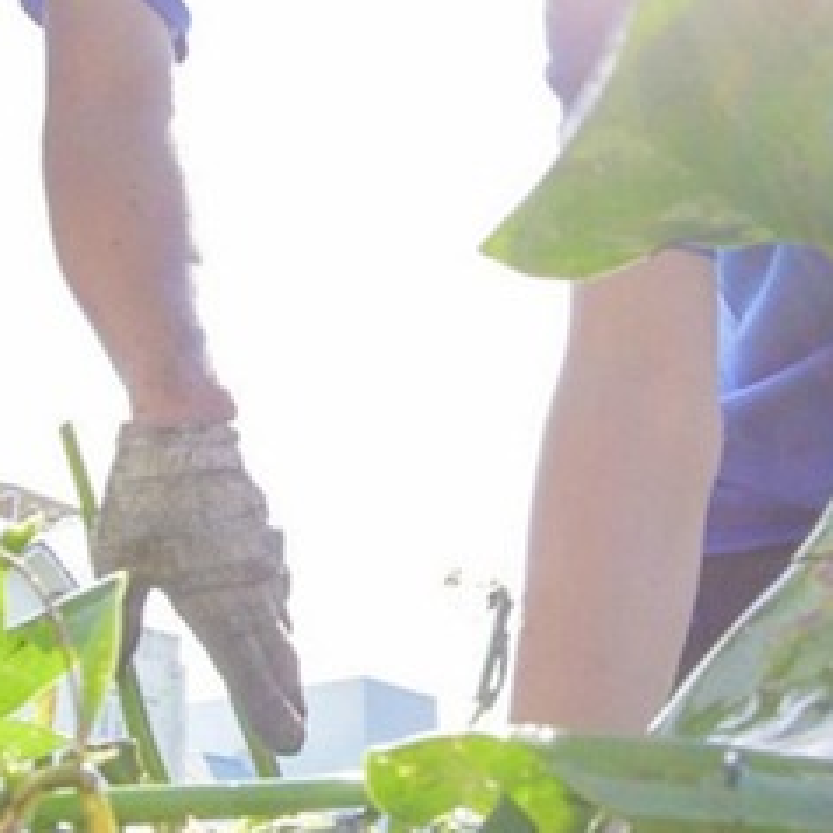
(1) Find the depth of the work glove located at (x=208, y=568). No need to be exact.
Solution: about 4 feet
(2) Find the depth of the surface at (x=771, y=428). No need to be exact.
Solution: about 4 feet
(3) Find the depth of the surface at (x=680, y=36). No need to be exact.
Solution: about 2 feet
(4) Find the depth of the surface at (x=796, y=421). No need to be exact.
Solution: about 4 feet
(5) Find the depth of the surface at (x=761, y=442). No need to be exact.
Solution: about 4 feet
